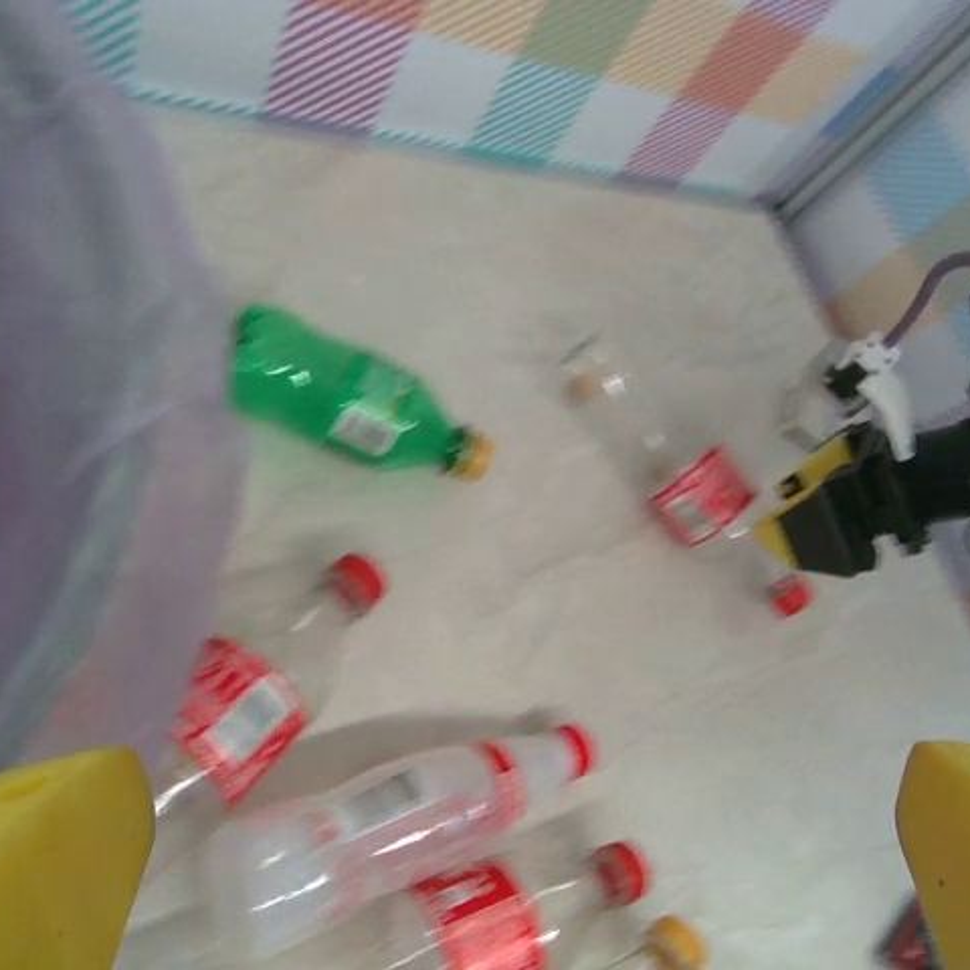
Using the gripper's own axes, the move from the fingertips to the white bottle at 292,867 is 8.8 cm left, 19.8 cm down and 14.5 cm forward.
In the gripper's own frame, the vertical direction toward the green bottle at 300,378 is down.
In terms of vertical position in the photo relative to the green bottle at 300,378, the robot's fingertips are further down.
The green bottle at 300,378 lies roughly 35.4 cm from the fingertips.
